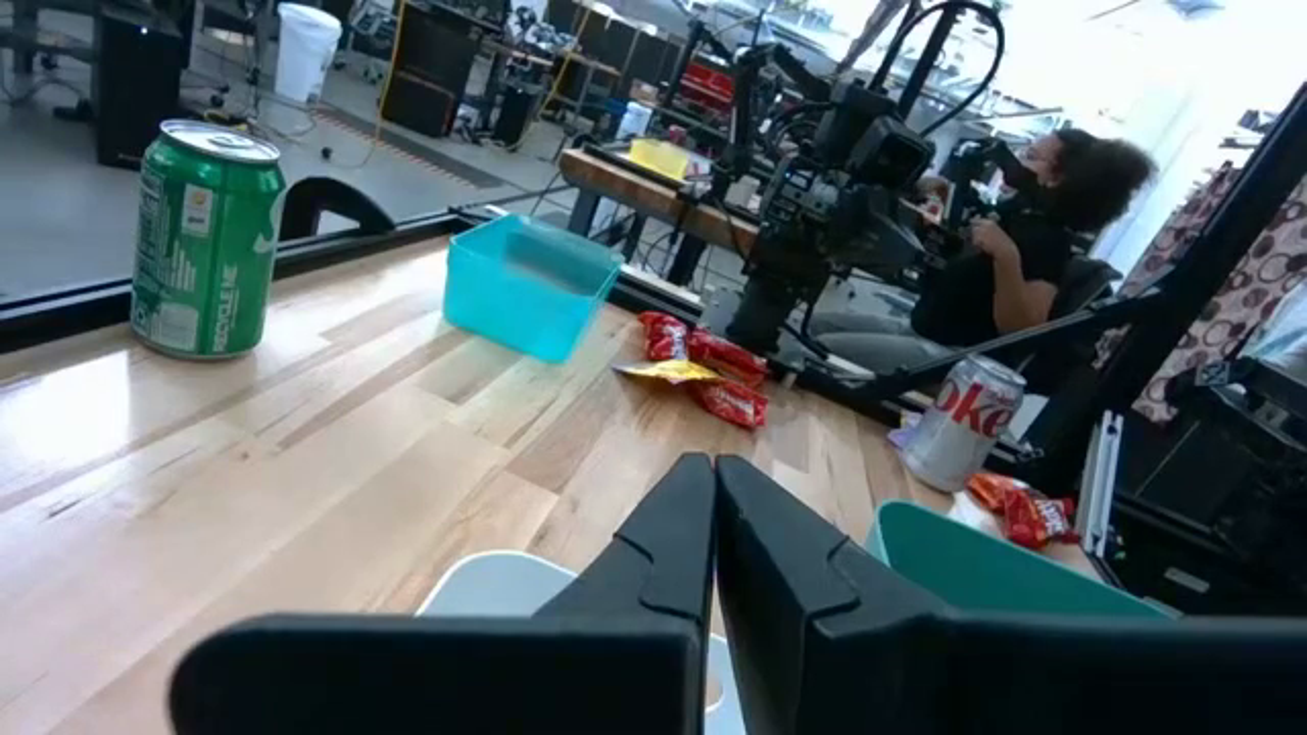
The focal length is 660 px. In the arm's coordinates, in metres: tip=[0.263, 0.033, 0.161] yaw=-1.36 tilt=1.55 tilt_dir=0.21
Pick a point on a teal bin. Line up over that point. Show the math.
Teal bin: at (977, 570)
Where the gripper would land: below the image
Gap right in the image ~ 0.228 m
Gap up in the image ~ 0.219 m
Image right, in the arm's axes = (cos(yaw), sin(yaw)) = (cos(-1.36), sin(-1.36)) = (0.209, -0.978)
Image up, in the arm's axes = (-sin(yaw), cos(yaw)) = (0.978, 0.209)
Move = gap right * image right + gap up * image up = 0.228 * (0.209, -0.978) + 0.219 * (0.978, 0.209) = (0.262, -0.177) m
Goal = tip + move = (0.263, 0.033) + (0.262, -0.177) = (0.525, -0.144) m
Length of the move = sqrt(0.262**2 + (-0.177)**2) = 0.316 m
Lined up before moving (within 0.02 m)? 0.316 >= 0.02, so no
